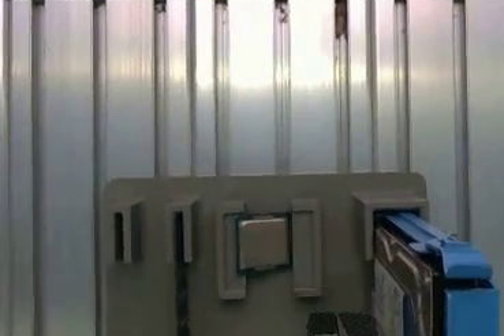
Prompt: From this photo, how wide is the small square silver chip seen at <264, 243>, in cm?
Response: About 3.1 cm across.

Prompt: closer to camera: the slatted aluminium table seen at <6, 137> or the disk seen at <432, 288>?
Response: The disk is closer to the camera.

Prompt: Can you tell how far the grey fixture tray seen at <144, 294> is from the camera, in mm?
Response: 344 mm or so.

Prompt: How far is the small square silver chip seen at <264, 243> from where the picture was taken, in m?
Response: I'd say 0.339 m.

